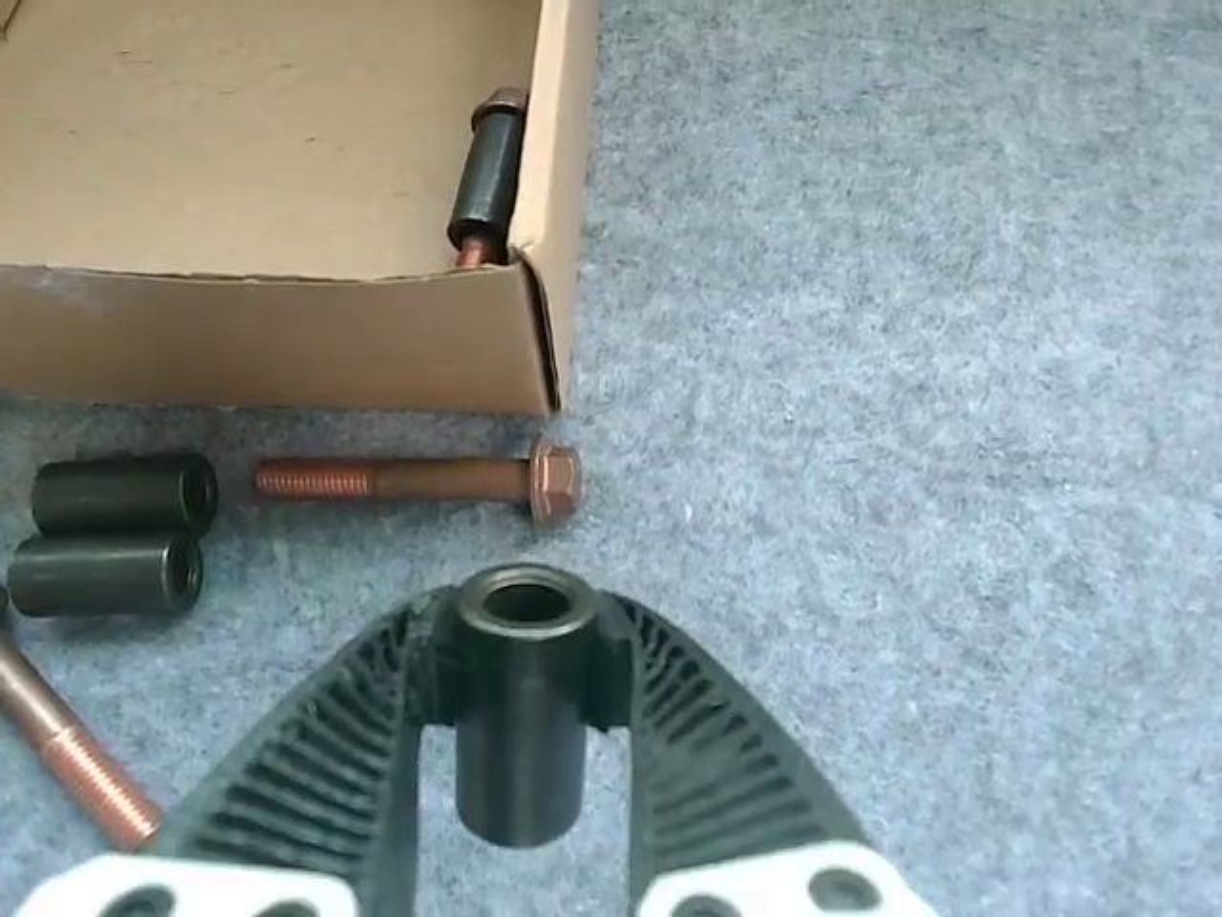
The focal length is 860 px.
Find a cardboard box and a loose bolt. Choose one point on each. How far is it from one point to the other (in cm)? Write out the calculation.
Cardboard box: pixel (287, 339), depth ~ 17.2 cm
Loose bolt: pixel (409, 478), depth ~ 19.4 cm
Gap in the image plane ~ 3.4 cm
Depth gap = 19.4 - 17.2 = 2.2 cm
Distance = sqrt(gap in the image plane**2 + depth gap**2) = sqrt(3.4**2 + 2.2**2) = 4.0 cm
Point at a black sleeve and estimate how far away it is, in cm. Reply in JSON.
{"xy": [520, 763], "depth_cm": 11.4}
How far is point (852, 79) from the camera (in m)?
0.248
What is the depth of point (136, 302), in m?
0.159
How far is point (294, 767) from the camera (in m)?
0.089
